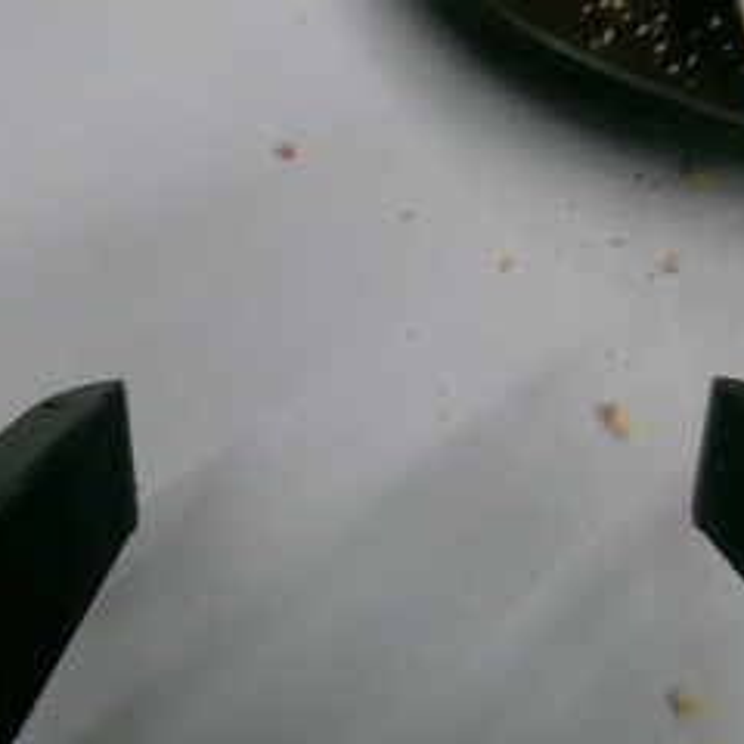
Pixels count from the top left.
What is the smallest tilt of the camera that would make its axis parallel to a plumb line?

28°.

